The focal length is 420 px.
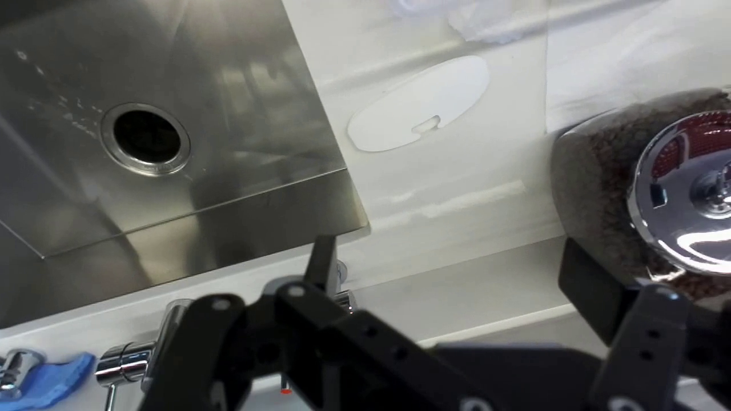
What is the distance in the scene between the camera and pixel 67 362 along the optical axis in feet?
2.14

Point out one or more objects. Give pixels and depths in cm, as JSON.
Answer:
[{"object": "white oval paper", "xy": [417, 103], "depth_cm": 41.2}]

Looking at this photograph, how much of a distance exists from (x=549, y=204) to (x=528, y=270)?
8.9 cm

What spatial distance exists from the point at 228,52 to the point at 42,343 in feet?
1.67

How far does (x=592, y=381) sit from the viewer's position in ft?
0.26

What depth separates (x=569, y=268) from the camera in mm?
154

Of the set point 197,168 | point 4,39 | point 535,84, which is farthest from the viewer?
point 197,168

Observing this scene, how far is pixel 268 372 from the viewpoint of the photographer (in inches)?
4.56

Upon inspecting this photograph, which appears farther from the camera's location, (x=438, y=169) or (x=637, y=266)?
(x=438, y=169)

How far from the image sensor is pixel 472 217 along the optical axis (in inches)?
20.37

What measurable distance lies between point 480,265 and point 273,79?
0.37 metres

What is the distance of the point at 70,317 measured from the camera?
0.59 m

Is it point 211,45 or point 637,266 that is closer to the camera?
point 637,266

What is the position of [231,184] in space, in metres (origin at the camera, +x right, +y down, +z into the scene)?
(-0.212, -0.036, 0.650)

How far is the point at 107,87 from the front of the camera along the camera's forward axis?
1.765 feet

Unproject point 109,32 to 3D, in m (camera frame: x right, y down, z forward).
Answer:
(-0.305, -0.207, 0.496)

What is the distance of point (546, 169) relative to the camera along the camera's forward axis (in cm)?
47.9

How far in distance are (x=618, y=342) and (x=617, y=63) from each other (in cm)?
40.4
